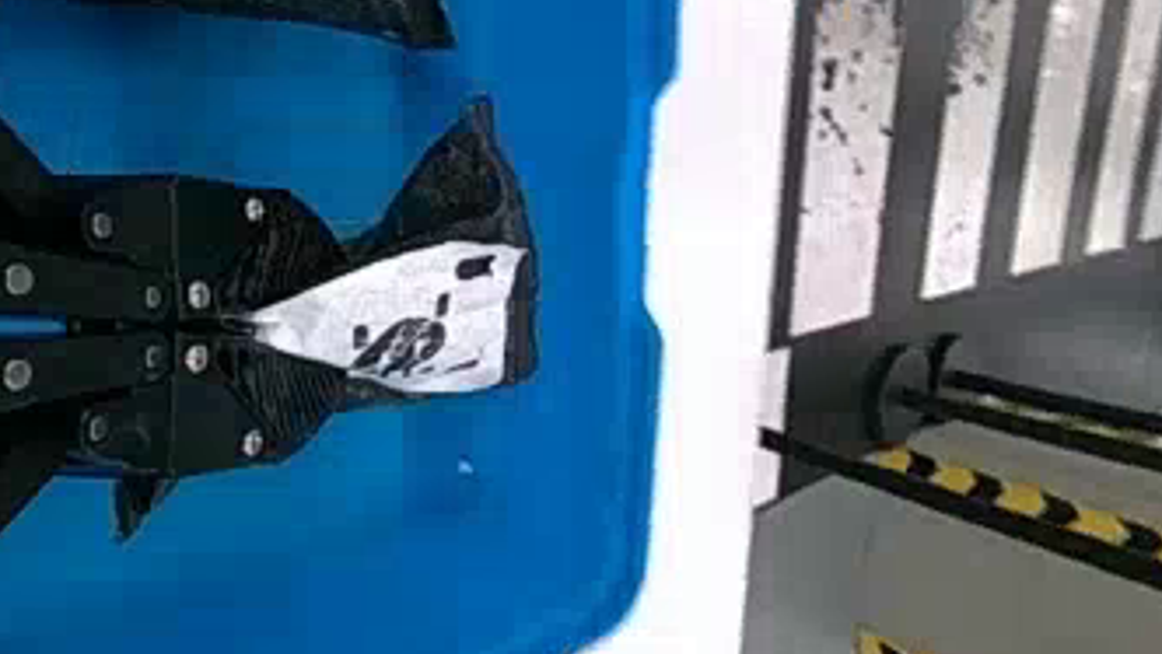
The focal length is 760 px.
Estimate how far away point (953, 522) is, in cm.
222.6
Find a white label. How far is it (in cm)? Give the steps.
Position in the image: (400, 320)
Edge pixels: (250, 318), (505, 318)
Size in the image = 505 − 250 = 255 px
Physical size ≈ 6.0 cm
Distance from the camera = focal length × physical size / size in the image = 760 × 6.0 / 255 = 17.9 cm
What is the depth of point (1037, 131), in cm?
274.6
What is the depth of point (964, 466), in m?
2.257
